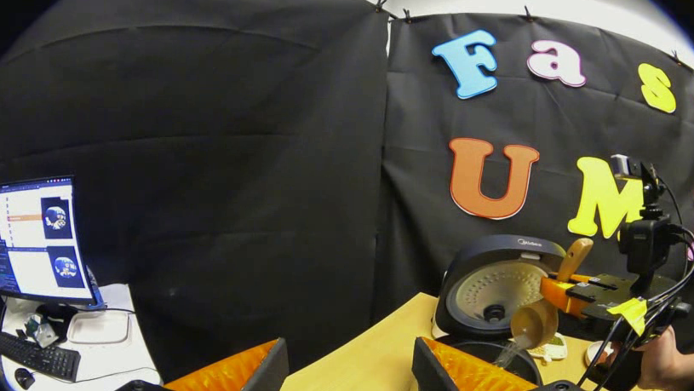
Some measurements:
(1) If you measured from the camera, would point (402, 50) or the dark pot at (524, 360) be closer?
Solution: The dark pot at (524, 360) is in front.
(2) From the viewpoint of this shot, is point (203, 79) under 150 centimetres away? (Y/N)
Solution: Y
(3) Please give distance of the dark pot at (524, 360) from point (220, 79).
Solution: My estimate is 101.8 centimetres.
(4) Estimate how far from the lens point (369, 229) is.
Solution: It's 100.6 centimetres away.
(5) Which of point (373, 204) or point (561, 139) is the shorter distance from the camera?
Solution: Point (561, 139) is the nearer one.
